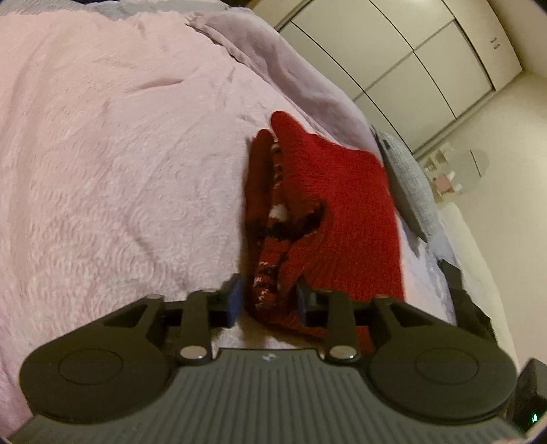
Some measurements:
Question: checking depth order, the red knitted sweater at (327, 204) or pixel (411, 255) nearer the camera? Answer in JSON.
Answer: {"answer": "red knitted sweater at (327, 204)"}

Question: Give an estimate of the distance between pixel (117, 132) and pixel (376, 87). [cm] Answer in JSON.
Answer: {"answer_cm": 219}

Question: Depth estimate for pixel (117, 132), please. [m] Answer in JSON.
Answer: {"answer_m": 0.15}

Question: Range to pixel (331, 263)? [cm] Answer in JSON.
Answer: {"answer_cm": 16}

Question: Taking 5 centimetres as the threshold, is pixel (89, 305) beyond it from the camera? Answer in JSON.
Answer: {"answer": true}

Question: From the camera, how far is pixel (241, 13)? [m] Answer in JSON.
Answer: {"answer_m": 0.48}

